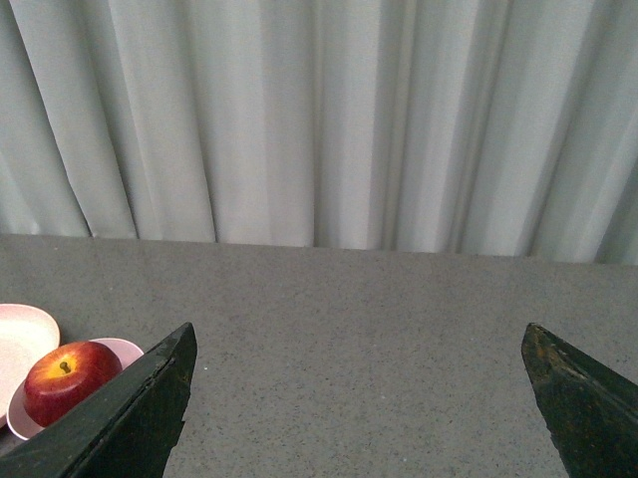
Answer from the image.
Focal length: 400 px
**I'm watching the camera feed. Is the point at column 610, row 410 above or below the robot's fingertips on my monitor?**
below

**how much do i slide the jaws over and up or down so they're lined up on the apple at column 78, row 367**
0.226 metres left and 0.205 metres down

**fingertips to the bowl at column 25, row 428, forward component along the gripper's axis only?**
0.146 metres

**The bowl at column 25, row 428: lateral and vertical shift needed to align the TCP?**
0.272 metres left and 0.251 metres down

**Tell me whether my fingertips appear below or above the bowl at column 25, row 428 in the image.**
above

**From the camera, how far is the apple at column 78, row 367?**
0.355 metres

